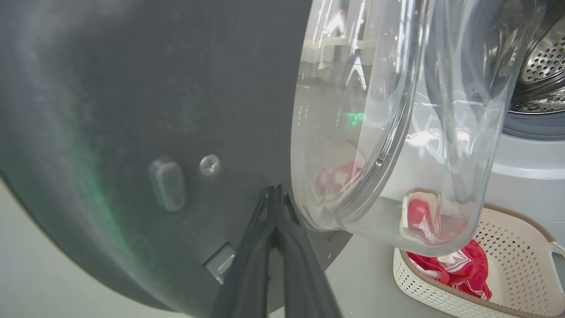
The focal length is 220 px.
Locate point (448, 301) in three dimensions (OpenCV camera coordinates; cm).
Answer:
(29.4, 26.1, 36.7)

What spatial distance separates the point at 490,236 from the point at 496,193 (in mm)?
107

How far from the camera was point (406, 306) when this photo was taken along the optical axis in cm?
44.0

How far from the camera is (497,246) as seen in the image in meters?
0.467

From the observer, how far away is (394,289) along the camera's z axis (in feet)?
1.529

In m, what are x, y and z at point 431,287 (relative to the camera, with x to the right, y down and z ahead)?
(0.259, 0.232, 0.365)

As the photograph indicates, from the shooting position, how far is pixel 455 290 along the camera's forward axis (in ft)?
1.107

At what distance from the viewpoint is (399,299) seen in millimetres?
450

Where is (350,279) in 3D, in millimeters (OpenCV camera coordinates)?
(157, 287, 491)

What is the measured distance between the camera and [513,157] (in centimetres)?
39.4

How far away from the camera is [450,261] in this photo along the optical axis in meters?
0.387

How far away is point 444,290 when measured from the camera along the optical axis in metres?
0.346

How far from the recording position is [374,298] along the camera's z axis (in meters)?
0.459

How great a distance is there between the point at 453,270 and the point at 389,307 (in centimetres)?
15.0
